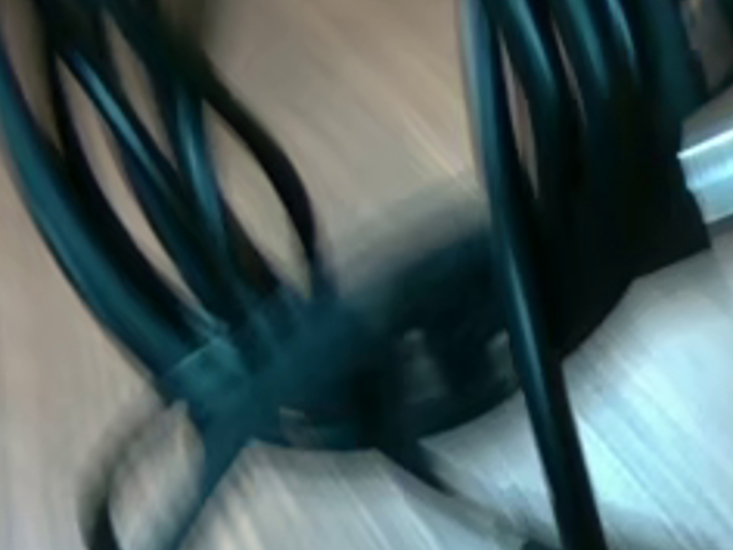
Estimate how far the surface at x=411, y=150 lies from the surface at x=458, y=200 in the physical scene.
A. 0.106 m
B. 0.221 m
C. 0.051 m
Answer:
C
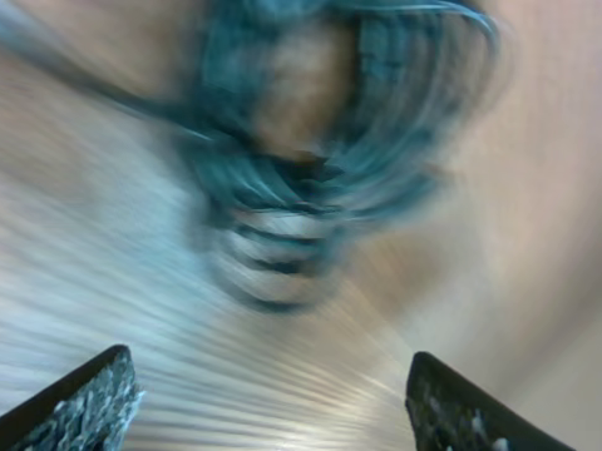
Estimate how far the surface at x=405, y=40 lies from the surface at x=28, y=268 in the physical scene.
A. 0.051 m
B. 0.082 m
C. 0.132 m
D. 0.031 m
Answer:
C
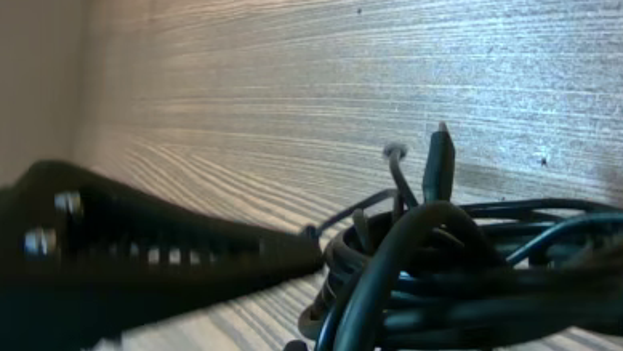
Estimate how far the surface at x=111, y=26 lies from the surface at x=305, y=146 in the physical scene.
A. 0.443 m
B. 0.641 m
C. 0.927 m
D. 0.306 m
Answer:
A
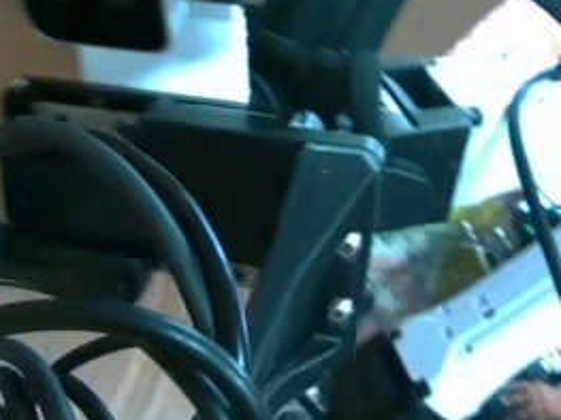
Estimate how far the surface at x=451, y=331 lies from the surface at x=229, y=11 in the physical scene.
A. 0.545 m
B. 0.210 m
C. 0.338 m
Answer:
C
